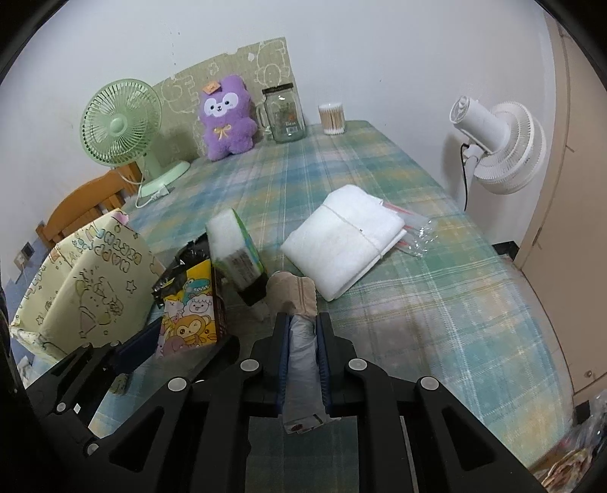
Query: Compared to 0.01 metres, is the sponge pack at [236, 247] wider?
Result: yes
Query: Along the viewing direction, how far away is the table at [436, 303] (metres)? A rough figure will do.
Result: 0.15 metres
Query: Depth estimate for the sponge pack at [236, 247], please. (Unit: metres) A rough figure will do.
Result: 0.13 metres
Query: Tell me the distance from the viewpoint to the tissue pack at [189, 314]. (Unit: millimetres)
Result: 134 millimetres
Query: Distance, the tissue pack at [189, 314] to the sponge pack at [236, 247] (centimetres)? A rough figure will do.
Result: 6 centimetres
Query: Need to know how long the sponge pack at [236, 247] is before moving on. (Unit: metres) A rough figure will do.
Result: 0.07 metres
